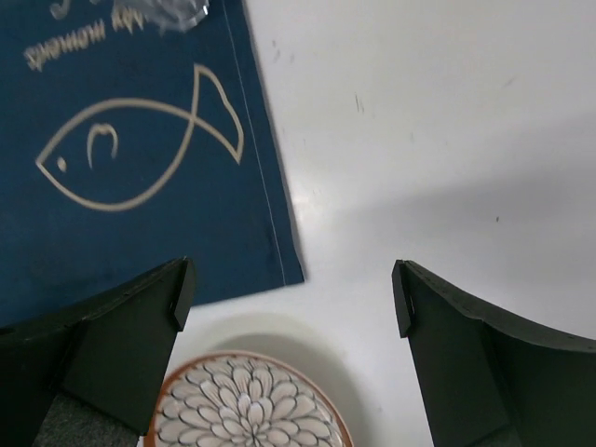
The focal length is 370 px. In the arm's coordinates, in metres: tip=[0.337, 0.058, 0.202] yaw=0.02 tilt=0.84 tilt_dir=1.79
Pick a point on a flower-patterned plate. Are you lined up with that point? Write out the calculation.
Flower-patterned plate: at (226, 399)
Going straight down, the gripper lands at: (347, 230)
Offset right in the picture ≈ -0.117 m
Offset up in the picture ≈ -0.170 m
Picture right, in the arm's axes = (cos(yaw), sin(yaw)) = (cos(0.02), sin(0.02)) = (1.000, 0.020)
Picture up, in the arm's axes = (-sin(yaw), cos(yaw)) = (-0.020, 1.000)
Move = offset right × picture right + offset up × picture up = -0.117 × (1.000, 0.020) + (-0.170) × (-0.020, 1.000) = (-0.114, -0.172) m
Goal = tip + move = (0.337, 0.058) + (-0.114, -0.172) = (0.223, -0.114) m
Length of the move = √((-0.114)² + (-0.172)²) = 0.206 m
Lined up (within 0.02 m)? 0.206 ≥ 0.02, so no
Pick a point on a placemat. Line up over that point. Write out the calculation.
Placemat: at (140, 157)
Going straight down, the gripper lands at: (347, 230)
Offset right in the picture ≈ -0.205 m
Offset up in the picture ≈ 0.070 m
Picture right, in the arm's axes = (cos(yaw), sin(yaw)) = (cos(0.02), sin(0.02)) = (1.000, 0.020)
Picture up, in the arm's axes = (-sin(yaw), cos(yaw)) = (-0.020, 1.000)
Move = offset right × picture right + offset up × picture up = -0.205 × (1.000, 0.020) + 0.070 × (-0.020, 1.000) = (-0.206, 0.066) m
Goal = tip + move = (0.337, 0.058) + (-0.206, 0.066) = (0.131, 0.124) m
Length of the move = √((-0.206)² + 0.066²) = 0.216 m
Lined up to begin with (within 0.02 m)? 0.216 ≥ 0.02, so no
